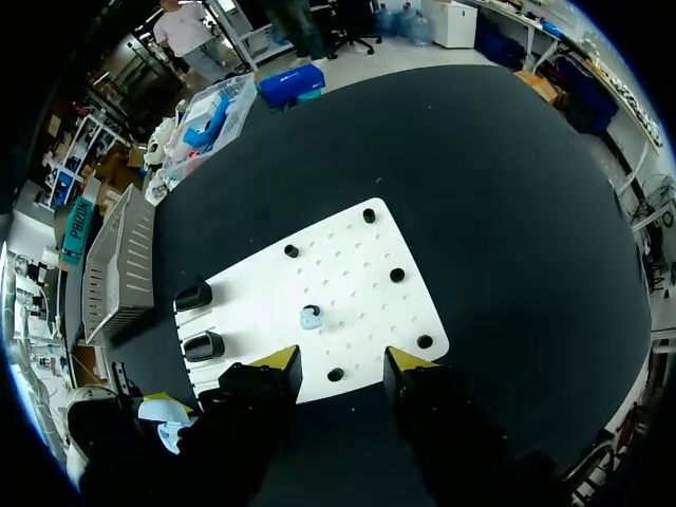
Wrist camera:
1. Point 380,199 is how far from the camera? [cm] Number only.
20.9
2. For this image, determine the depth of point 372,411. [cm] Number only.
17.3
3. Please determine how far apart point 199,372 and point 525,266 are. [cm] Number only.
38.9
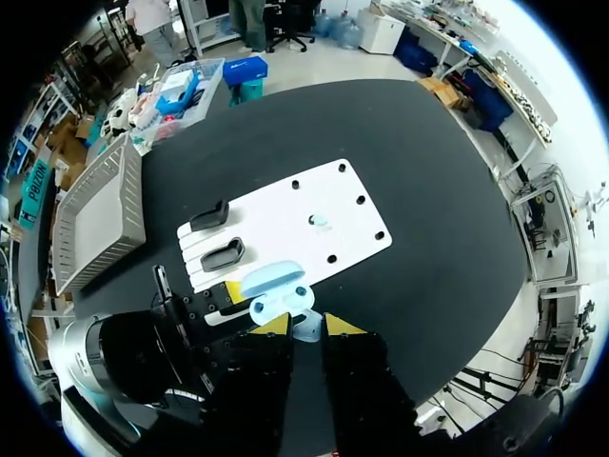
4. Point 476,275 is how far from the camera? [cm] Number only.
29.5
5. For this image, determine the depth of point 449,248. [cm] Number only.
30.1
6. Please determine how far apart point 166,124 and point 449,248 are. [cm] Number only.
74.6
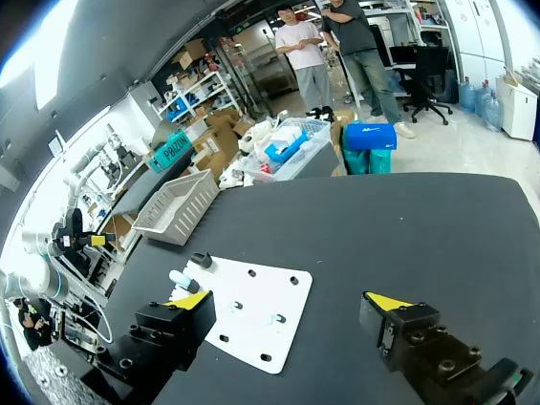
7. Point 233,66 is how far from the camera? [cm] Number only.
281.5
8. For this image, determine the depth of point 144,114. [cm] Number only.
407.6
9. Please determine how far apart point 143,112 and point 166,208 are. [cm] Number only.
492.7
